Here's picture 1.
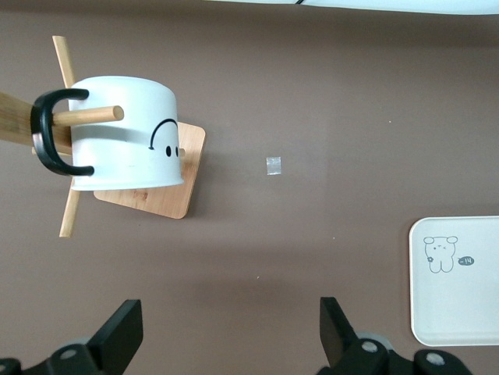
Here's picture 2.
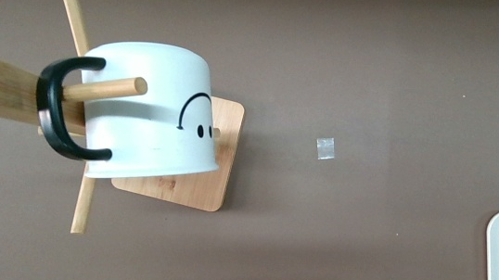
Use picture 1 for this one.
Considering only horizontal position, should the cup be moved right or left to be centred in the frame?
Right.
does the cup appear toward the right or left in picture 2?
Left.
